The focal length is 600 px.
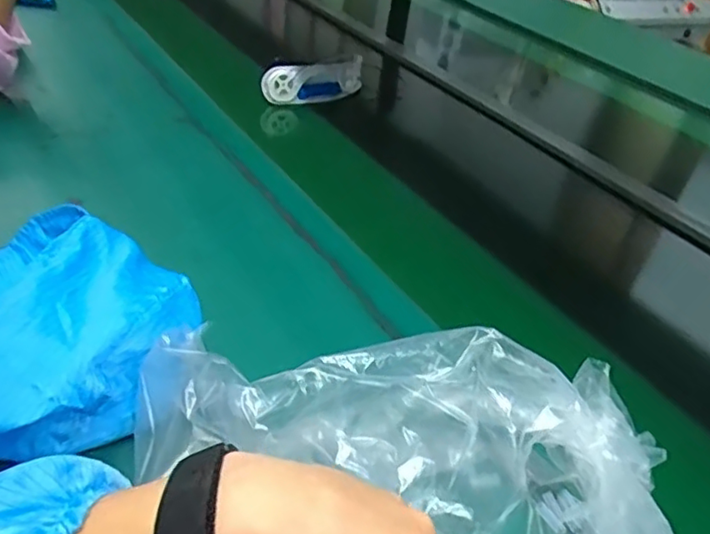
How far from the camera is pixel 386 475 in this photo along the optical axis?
1.074 feet

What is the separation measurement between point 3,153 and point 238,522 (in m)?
0.580

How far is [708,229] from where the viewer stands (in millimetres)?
1618

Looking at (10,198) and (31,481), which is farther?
(10,198)

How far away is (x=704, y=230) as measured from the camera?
1.621 m

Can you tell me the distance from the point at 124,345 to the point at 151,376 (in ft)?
0.122

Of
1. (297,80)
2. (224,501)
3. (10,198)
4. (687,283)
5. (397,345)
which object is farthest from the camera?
(687,283)

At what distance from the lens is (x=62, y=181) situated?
2.134ft

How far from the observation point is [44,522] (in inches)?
9.77

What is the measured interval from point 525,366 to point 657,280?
65.50 inches

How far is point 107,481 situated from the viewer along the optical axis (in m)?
0.282

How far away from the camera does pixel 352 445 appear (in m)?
0.330

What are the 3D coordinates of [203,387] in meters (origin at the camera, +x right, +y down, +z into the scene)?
(-0.088, 0.070, 0.350)

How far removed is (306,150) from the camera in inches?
37.63

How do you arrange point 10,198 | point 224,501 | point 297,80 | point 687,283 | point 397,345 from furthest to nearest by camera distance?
point 687,283, point 297,80, point 10,198, point 397,345, point 224,501

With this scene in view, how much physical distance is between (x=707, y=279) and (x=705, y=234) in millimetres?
151

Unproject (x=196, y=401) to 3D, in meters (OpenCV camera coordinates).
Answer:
(-0.091, 0.077, 0.347)

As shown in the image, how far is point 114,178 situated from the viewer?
0.679m

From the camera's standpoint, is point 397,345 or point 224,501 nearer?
point 224,501

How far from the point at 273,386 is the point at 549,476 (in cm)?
20.7

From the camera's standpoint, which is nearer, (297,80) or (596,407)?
(596,407)

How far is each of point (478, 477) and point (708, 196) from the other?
1515mm

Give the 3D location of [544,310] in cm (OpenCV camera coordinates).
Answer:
(38.5, 8.9, 122.7)
